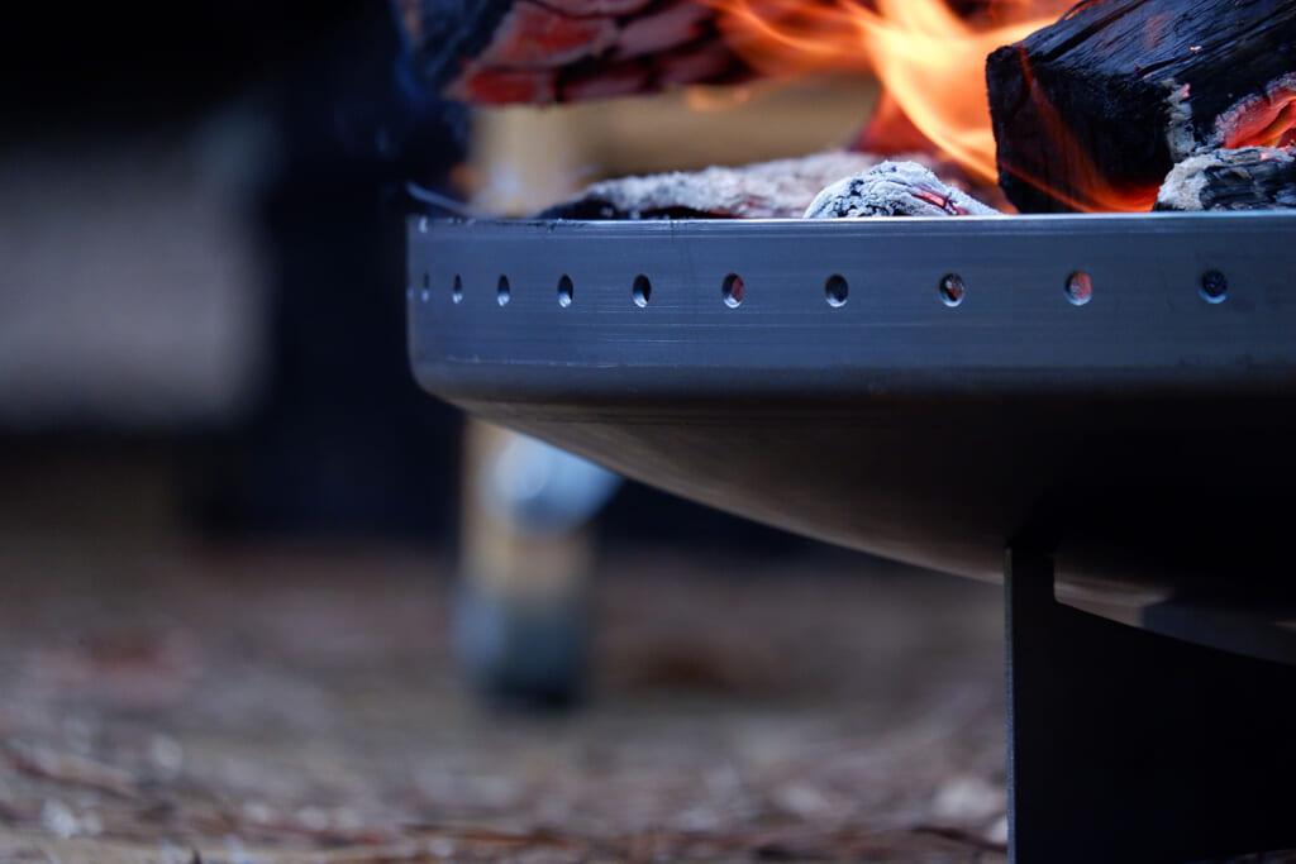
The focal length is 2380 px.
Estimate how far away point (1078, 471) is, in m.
0.863
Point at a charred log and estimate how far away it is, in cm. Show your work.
Position in the image: (716, 192)
Endpoints: (541, 215), (880, 161)
Size in the image = √((880 - 541)² + (215 - 161)²) = 343 px
Physical size ≈ 15.0 cm
Distance from the camera = focal length · physical size / size in the image = 2380 · 15.0 / 343 = 104.1 cm
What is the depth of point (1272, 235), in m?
0.798
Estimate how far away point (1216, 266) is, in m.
0.802
